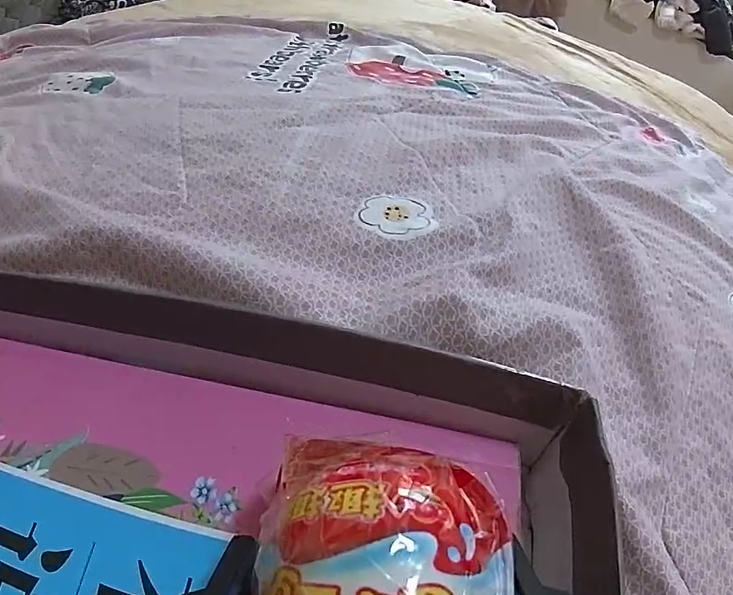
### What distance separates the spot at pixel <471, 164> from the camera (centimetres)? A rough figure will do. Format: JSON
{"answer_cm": 28}

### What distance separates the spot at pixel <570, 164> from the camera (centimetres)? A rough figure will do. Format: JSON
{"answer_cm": 32}

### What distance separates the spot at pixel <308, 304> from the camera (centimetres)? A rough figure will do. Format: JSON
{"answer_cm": 18}

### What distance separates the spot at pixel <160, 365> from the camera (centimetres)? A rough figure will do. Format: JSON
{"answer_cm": 16}

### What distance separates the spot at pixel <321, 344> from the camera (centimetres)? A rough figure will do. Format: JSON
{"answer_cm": 15}

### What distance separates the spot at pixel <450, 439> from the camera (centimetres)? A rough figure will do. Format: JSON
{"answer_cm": 15}

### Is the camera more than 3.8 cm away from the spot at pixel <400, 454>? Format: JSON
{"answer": true}

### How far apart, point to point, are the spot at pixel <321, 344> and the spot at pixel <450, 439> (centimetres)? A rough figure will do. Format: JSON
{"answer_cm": 5}

